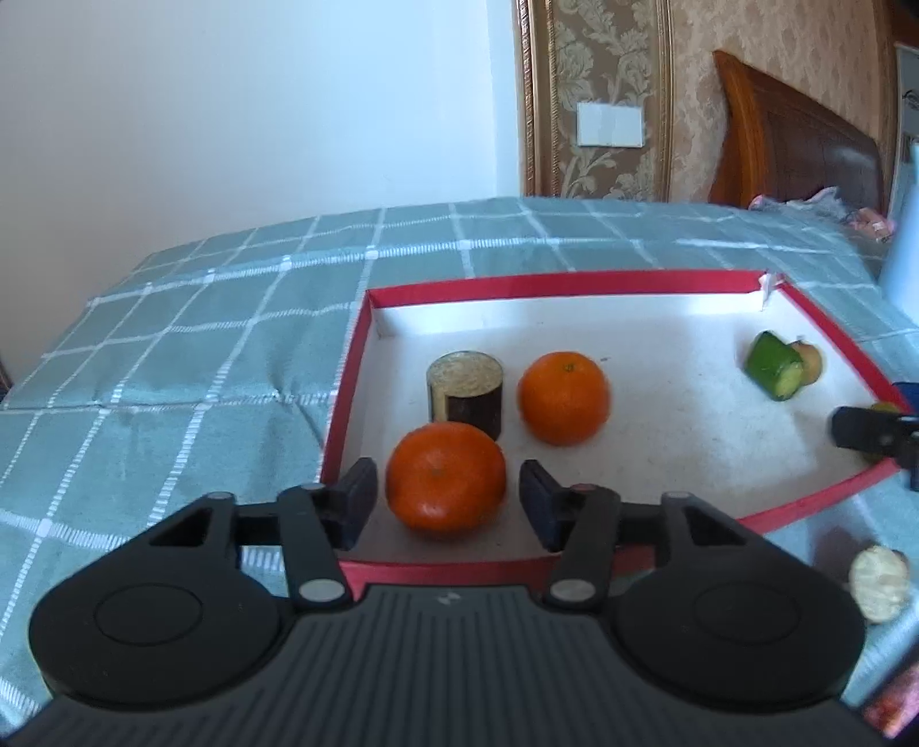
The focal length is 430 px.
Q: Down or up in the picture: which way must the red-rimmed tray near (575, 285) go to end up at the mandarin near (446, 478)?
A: down
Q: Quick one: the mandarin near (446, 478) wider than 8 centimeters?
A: no
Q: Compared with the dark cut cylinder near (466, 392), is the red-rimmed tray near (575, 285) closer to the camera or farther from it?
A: farther
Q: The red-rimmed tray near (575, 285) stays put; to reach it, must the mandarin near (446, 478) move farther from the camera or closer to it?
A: farther
